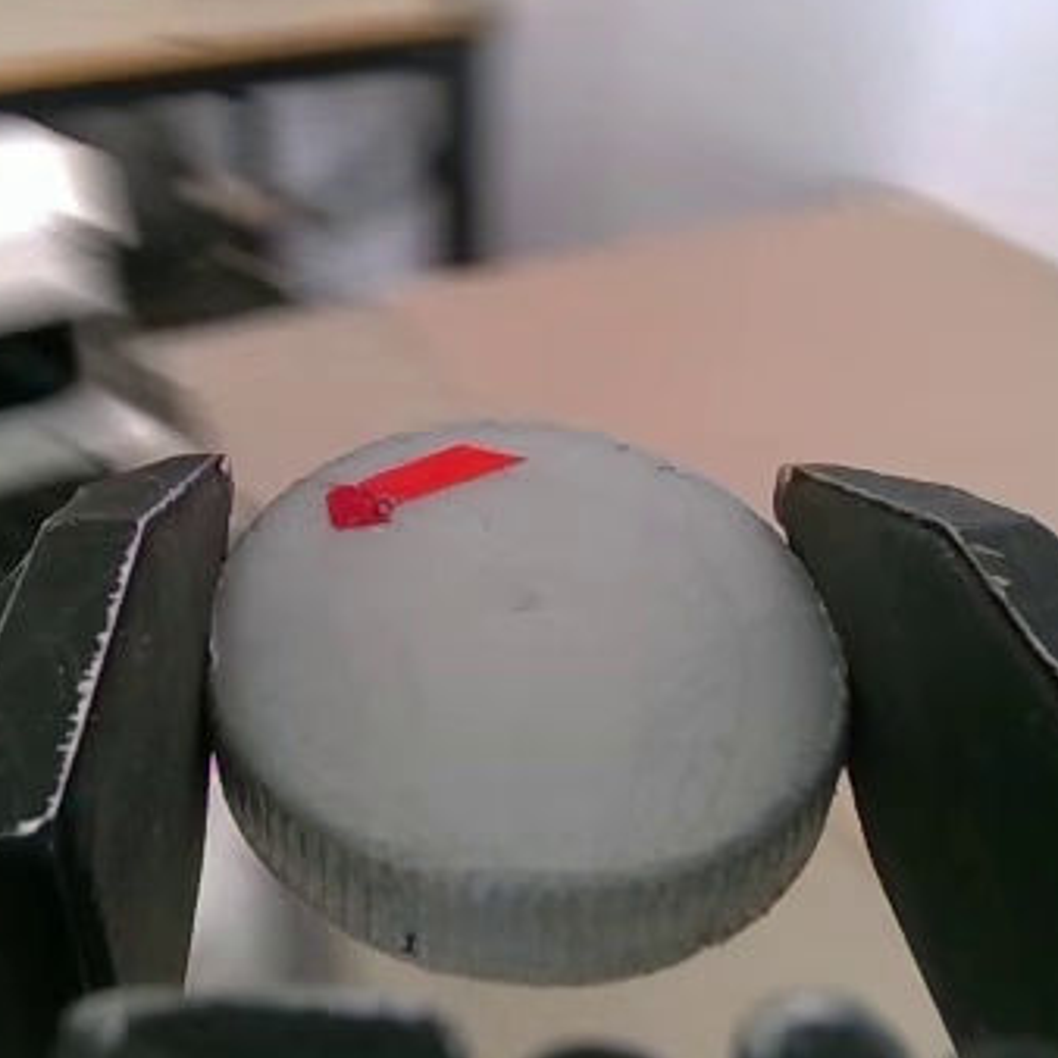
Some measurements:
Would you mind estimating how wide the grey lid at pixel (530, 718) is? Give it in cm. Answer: 4
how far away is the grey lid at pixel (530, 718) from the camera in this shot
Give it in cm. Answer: 8
